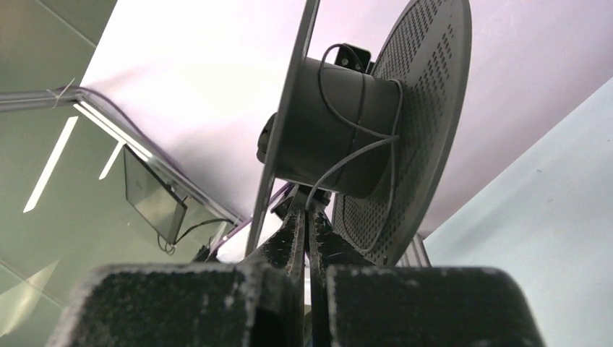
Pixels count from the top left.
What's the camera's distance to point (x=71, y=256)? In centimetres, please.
130.7 centimetres
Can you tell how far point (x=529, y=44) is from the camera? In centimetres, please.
64.2 centimetres
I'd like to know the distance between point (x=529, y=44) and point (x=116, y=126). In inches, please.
39.2 inches
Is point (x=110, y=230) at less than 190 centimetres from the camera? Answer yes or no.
yes
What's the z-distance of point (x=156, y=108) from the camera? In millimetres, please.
797 millimetres
